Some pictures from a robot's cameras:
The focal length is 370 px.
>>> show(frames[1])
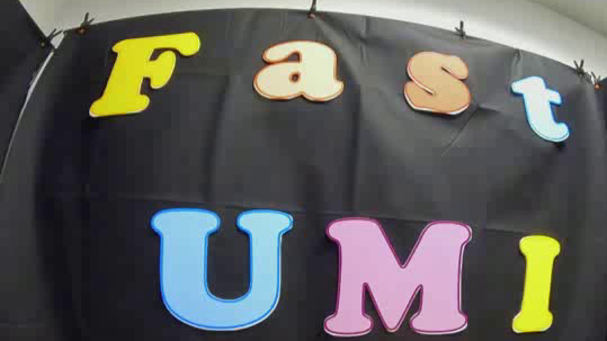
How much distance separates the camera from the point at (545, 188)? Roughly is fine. 83 centimetres
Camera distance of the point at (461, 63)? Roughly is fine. 92 centimetres
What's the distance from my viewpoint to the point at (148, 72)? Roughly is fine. 87 centimetres
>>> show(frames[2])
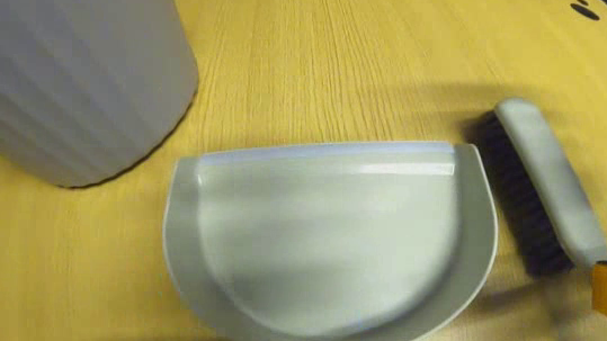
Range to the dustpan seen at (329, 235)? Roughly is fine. 22 centimetres
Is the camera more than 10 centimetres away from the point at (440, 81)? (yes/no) Yes
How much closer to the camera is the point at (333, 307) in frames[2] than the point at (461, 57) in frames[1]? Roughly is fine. 74 centimetres
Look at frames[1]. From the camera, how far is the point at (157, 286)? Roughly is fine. 71 centimetres
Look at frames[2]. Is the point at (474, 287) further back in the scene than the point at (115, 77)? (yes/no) No
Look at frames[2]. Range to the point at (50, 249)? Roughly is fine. 24 centimetres
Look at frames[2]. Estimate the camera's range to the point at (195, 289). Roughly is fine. 19 centimetres
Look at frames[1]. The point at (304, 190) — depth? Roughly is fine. 79 centimetres
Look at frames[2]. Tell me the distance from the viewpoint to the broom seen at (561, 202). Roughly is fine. 17 centimetres
